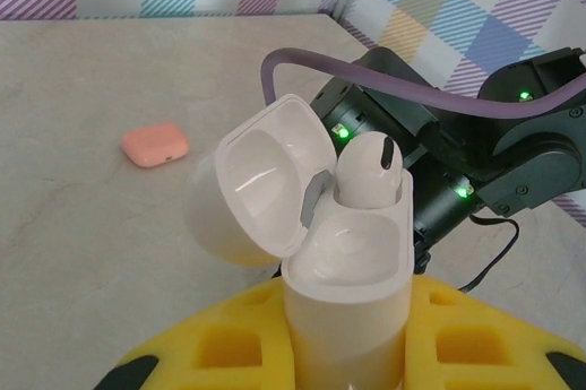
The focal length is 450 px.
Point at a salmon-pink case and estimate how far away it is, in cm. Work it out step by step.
Location: (155, 144)
Edges: (123, 152), (187, 138)
Apparent span = √((187 - 123)² + (152 - 138)²) = 66 px
Real span ≈ 6.1 cm
Distance = focal length × real span / apparent span = 450 × 6.1 / 66 = 41.6 cm
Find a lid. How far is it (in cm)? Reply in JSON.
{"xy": [257, 193], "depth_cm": 7.3}
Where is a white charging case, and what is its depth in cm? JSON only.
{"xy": [347, 273], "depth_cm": 6.8}
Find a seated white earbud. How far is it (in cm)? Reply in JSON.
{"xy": [367, 171], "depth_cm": 9.0}
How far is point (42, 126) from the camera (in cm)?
41.8
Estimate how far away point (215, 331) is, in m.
0.068
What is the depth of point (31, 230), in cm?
33.9
